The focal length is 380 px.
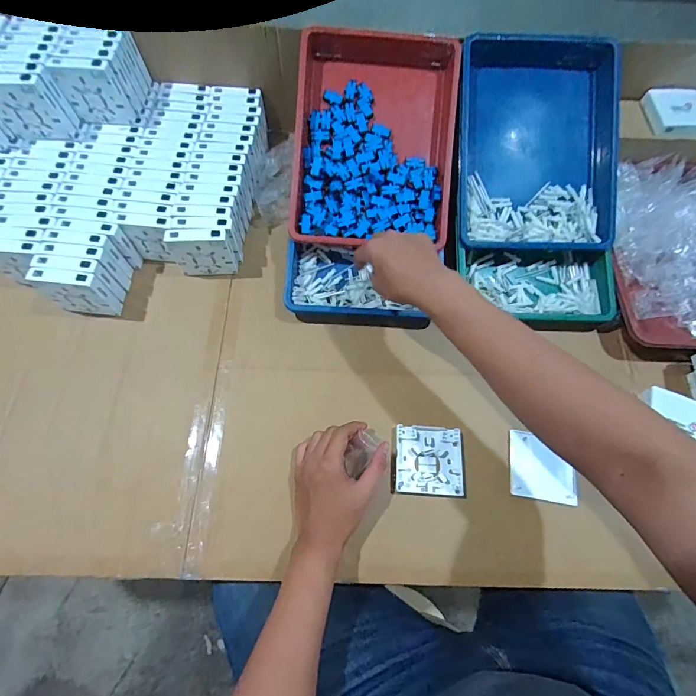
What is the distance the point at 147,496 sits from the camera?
1.646 feet

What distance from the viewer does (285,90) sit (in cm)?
65.7

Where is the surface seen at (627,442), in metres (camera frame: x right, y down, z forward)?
(0.226, 0.077, 0.311)

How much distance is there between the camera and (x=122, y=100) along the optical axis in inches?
23.35

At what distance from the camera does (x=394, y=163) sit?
0.599 meters

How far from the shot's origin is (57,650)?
40.07 inches

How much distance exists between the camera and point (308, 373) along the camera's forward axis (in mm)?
576

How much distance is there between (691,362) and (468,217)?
394 millimetres

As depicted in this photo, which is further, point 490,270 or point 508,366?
point 490,270

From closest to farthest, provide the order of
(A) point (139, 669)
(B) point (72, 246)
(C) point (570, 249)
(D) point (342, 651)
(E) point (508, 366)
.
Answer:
(E) point (508, 366), (D) point (342, 651), (B) point (72, 246), (C) point (570, 249), (A) point (139, 669)

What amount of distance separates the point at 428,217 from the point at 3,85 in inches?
24.82

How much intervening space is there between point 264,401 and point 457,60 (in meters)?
0.574

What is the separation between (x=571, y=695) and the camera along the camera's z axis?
32.7cm

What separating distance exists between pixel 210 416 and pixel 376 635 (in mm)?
336

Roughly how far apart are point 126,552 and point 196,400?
198mm

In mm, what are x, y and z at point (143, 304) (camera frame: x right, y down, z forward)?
(-321, -68, 603)

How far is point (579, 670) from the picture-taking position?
39.7 cm

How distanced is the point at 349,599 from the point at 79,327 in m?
0.546

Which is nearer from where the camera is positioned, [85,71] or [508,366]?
[508,366]

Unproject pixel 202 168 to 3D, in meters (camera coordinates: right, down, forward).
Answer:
(-0.227, -0.280, 0.600)

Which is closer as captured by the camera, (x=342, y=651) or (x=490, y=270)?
(x=342, y=651)

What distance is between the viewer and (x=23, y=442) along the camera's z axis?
0.525 metres

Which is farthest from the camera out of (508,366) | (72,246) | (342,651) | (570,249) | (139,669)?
(139,669)
